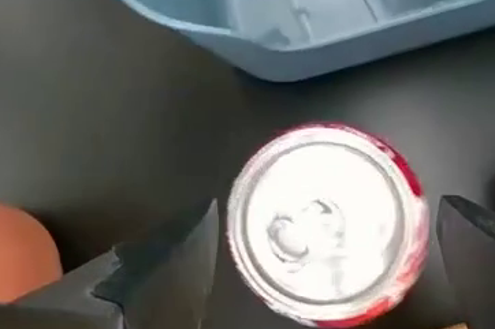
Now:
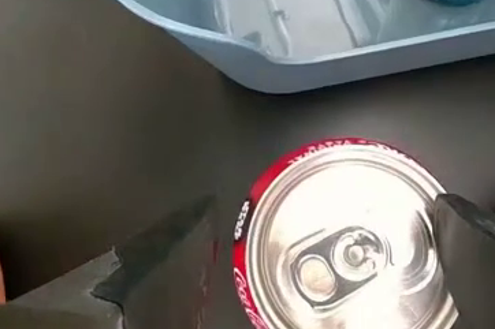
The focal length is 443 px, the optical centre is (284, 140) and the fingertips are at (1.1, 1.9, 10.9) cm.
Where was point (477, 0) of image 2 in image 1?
out of view
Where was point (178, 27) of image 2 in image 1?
[187, 27]
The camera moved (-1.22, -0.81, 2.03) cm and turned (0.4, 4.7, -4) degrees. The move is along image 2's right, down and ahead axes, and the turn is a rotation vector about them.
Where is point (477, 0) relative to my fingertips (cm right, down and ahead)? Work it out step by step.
In image 1: out of view, so can't triangulate
Estimated depth ≈ 23.3 cm
Right of the camera ≈ 10.3 cm
Down from the camera ≈ -7.4 cm
Offset = (right, down, depth) − fingertips = (10.3, -7.4, 23.3) − (1.1, 1.9, 10.9) = (9.2, -9.3, 12.4) cm
If I closed now, would that point be between the fingertips? no
